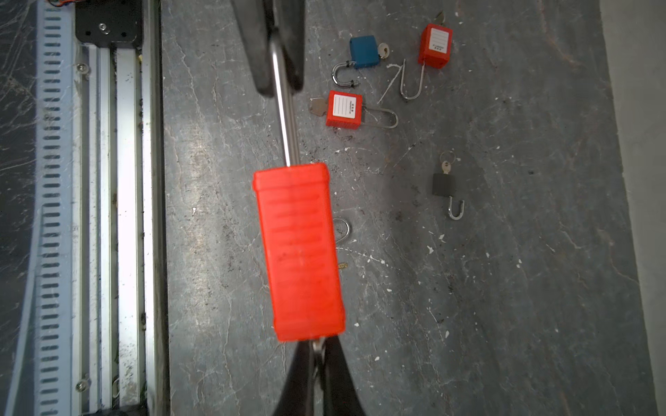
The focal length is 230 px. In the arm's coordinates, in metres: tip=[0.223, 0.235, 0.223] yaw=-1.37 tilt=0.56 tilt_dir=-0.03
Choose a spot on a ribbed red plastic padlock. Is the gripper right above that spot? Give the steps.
Ribbed red plastic padlock: pixel (292, 189)
Spot straight below the gripper: (292, 263)
Error right in the image ≈ -0.011 m
Error up in the image ≈ 0.052 m
Image right, in the arm's axes = (cos(yaw), sin(yaw)) = (cos(-1.37), sin(-1.37)) = (0.199, -0.980)
Image up, in the arm's axes = (-sin(yaw), cos(yaw)) = (0.980, 0.199)
Move = error right · image right + error up · image up = -0.011 · (0.199, -0.980) + 0.052 · (0.980, 0.199) = (0.049, 0.021) m
Target = tip + move = (0.223, 0.235) + (0.049, 0.021) = (0.272, 0.256) m
Distance to move = √(0.049² + 0.021²) = 0.053 m
Lined up (within 0.02 m)? 0.053 ≥ 0.02, so no
